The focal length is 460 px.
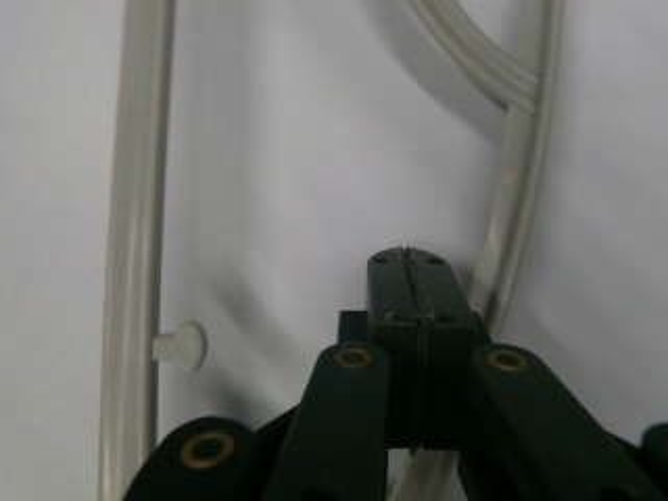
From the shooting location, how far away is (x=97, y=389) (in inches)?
4.62

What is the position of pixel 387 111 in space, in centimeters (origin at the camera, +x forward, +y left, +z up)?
(11.7, -1.4, 3.6)

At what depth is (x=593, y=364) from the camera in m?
0.10

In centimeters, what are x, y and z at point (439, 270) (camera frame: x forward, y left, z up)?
(8.6, -2.0, -0.4)

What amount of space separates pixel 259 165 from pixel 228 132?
0.01m

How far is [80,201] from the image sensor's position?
0.411 ft

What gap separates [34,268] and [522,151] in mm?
131

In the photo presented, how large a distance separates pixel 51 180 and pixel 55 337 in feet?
0.14

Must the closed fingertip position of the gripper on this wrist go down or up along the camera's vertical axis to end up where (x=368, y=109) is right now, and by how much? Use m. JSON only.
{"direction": "up", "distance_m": 0.043}

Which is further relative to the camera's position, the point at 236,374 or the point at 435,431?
the point at 236,374

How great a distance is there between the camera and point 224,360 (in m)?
0.11

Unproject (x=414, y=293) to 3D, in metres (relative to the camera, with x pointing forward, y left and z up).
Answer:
(0.080, -0.014, -0.008)

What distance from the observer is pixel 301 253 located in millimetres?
115

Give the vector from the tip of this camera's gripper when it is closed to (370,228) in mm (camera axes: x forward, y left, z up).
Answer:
(2, 6, 12)

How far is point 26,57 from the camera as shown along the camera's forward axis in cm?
13.4

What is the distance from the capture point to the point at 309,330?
112 millimetres

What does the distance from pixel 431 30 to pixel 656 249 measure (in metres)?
0.08

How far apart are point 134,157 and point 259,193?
0.03 meters

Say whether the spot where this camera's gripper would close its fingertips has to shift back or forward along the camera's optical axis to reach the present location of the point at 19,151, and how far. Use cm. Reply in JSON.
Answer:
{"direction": "forward", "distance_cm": 1.8}

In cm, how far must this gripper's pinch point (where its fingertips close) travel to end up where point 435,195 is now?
2.3

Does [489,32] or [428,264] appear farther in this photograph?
[489,32]

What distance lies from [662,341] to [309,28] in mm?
119

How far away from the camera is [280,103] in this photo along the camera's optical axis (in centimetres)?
12.1

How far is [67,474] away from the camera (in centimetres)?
11.5

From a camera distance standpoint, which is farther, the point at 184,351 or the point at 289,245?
the point at 289,245
